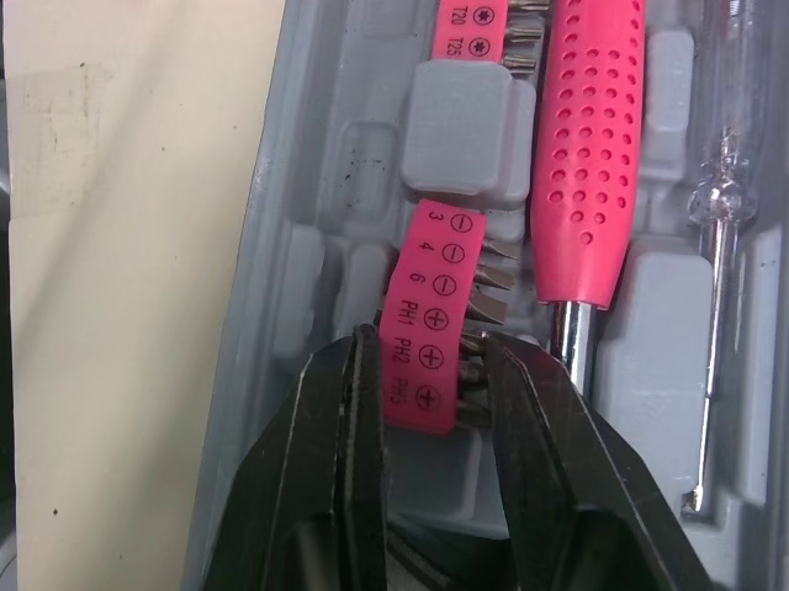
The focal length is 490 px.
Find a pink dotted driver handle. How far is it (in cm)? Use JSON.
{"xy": [591, 160], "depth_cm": 9.7}
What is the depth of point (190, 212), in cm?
12.4
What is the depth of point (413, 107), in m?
0.104
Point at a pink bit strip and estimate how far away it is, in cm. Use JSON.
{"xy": [430, 333], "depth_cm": 9.5}
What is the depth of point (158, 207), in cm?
12.5
